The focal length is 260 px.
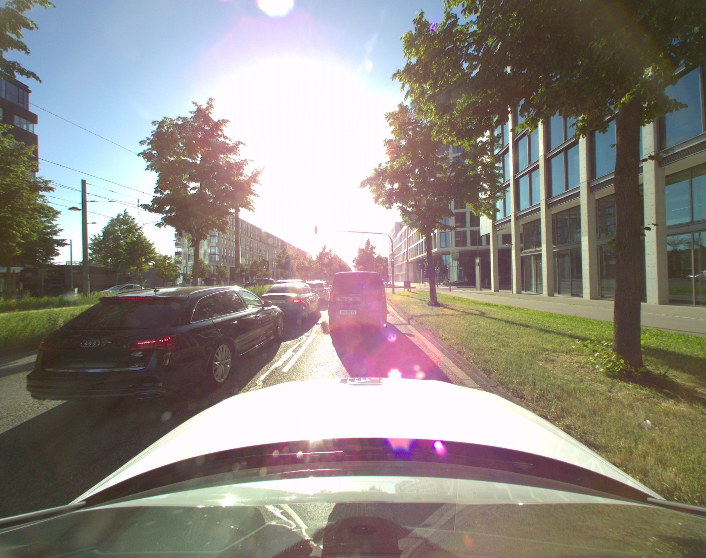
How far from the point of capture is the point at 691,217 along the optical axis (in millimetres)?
13075

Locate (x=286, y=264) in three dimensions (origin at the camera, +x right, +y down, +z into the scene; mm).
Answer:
(-18692, -3377, 69187)

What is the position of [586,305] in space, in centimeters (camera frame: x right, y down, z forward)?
(1167, 143, 1349)

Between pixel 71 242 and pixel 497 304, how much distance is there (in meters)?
42.9

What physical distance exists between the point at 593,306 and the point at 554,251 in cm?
892

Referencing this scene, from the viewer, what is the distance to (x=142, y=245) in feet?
75.5

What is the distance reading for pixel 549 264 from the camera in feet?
66.7

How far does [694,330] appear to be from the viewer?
7.15 metres

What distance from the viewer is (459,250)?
48.5m

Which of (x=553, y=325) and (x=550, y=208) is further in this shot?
(x=550, y=208)

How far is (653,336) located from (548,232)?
16763mm

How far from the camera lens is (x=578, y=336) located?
20.3 feet

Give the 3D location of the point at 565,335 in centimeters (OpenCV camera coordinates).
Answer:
(492, 136, 626)

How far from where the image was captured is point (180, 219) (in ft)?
39.4

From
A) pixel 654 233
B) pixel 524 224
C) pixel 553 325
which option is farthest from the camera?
pixel 524 224

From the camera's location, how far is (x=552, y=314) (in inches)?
425

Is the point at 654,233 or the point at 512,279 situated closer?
the point at 654,233

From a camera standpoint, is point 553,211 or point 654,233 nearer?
point 654,233

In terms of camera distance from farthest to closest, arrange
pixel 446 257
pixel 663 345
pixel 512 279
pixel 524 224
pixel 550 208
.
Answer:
pixel 446 257 > pixel 524 224 > pixel 512 279 > pixel 550 208 > pixel 663 345

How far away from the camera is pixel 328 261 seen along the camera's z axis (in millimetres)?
67881

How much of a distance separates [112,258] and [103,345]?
135 feet

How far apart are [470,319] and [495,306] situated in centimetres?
629

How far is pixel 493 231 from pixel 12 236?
36494 millimetres
